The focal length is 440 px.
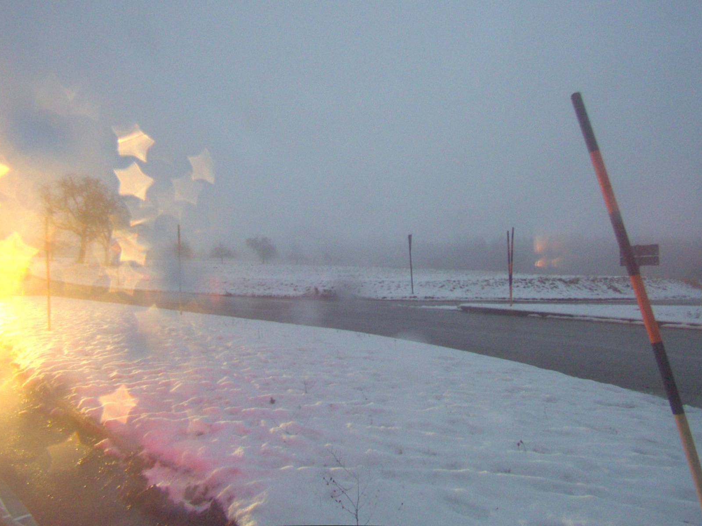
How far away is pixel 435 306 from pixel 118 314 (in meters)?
10.5

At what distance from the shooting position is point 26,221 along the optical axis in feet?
145

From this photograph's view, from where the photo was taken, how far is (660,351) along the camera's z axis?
24.1 ft

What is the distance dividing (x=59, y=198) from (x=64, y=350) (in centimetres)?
4780

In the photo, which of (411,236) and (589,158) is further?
(411,236)

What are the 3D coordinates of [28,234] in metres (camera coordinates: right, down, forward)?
(-31.08, -2.65, 40.98)

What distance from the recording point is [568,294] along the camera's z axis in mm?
25026

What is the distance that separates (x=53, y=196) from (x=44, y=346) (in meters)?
47.8

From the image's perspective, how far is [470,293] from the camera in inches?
907

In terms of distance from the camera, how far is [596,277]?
31656 mm

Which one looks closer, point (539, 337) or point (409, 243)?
point (539, 337)

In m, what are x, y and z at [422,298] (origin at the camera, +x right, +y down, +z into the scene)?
(3.20, 1.57, 19.76)

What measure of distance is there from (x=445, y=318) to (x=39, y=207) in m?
44.0

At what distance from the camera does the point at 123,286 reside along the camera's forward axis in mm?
26811

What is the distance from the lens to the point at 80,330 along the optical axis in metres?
8.57

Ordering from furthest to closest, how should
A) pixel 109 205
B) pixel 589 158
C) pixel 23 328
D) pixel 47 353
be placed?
pixel 109 205, pixel 23 328, pixel 47 353, pixel 589 158

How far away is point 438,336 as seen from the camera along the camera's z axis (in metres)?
8.85

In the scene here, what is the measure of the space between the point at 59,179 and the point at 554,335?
4760 centimetres

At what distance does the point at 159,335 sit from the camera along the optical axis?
24.8 ft

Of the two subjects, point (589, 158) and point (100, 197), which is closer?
point (589, 158)

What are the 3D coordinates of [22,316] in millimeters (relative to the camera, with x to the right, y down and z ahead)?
(-8622, 1376, 11163)

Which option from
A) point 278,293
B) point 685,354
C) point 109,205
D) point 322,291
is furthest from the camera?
point 109,205

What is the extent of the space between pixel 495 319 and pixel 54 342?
9721 mm
